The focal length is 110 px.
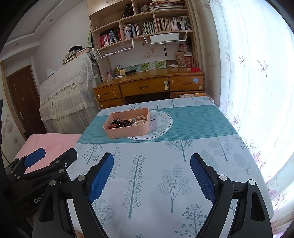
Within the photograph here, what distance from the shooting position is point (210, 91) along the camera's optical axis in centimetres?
109.3

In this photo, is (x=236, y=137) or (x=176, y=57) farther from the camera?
(x=176, y=57)

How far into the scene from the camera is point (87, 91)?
138.7cm

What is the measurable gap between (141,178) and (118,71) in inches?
70.19

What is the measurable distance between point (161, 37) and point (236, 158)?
153.6 centimetres

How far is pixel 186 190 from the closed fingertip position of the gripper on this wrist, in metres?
0.207

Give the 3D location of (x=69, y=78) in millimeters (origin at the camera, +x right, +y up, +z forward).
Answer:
(-1316, 747, 1338)

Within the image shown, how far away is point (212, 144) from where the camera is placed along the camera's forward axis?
0.365m

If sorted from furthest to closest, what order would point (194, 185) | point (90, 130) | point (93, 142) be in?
point (90, 130)
point (93, 142)
point (194, 185)

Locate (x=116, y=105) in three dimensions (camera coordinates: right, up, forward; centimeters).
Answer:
(-48.6, 26.6, 145.9)

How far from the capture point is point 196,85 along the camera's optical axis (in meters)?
1.188

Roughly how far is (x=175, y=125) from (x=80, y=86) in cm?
150.9

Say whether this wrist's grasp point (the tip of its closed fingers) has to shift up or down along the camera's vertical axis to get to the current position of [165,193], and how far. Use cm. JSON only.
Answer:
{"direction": "down", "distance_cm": 14.5}

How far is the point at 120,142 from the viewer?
1.525 ft

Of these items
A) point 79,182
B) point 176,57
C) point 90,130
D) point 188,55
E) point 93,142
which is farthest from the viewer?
point 176,57

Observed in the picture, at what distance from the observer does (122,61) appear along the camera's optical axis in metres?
1.633

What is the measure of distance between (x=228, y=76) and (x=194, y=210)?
0.844 meters

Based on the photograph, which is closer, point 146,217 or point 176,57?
point 146,217

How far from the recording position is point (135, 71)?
1.720 metres

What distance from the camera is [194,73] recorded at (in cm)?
110.2

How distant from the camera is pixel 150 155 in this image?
38.4cm

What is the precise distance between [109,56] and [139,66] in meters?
0.590

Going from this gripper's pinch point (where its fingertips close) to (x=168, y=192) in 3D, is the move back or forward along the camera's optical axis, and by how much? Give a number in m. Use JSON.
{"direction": "forward", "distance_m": 0.131}

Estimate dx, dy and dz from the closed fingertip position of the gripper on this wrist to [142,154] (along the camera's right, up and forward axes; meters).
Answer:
(-0.035, -0.067, 0.264)

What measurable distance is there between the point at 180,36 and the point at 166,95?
92.1 cm

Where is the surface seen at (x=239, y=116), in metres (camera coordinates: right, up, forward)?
(0.617, 0.064, 0.621)

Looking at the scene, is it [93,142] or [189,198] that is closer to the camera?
[189,198]
